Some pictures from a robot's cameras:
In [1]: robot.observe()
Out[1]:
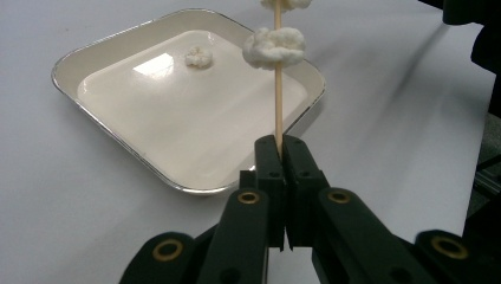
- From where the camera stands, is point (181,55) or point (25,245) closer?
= point (25,245)
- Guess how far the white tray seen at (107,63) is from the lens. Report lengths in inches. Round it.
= 8
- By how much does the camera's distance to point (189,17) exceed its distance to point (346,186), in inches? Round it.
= 3
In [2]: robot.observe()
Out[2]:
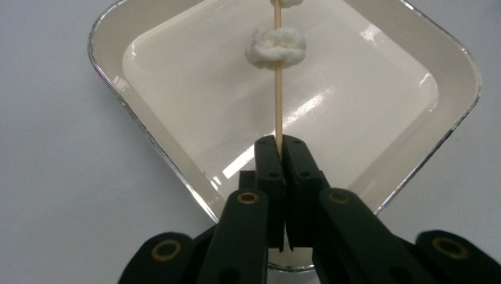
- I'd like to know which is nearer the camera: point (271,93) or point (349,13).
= point (271,93)
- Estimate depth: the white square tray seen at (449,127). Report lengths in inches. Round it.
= 5
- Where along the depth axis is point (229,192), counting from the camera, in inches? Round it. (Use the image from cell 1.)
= 6
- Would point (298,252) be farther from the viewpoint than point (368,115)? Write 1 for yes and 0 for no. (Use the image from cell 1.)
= 0
